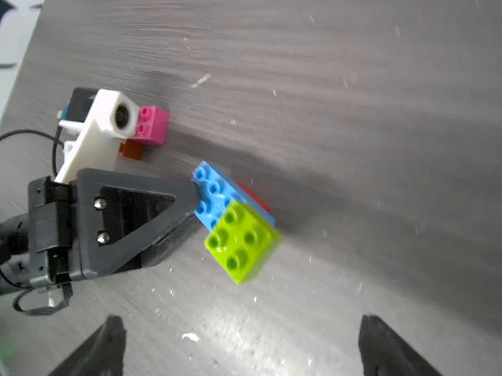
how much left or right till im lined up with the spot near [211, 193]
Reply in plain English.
The off-center distance of the spot near [211, 193] from the gripper centerline is 29 millimetres to the left.
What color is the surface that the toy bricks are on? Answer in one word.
Gray
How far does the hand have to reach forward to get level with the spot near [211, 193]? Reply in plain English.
The forward distance from the fingertips along the approach axis to the spot near [211, 193] is 93 millimetres.
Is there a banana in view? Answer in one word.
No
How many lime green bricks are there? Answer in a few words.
Just one
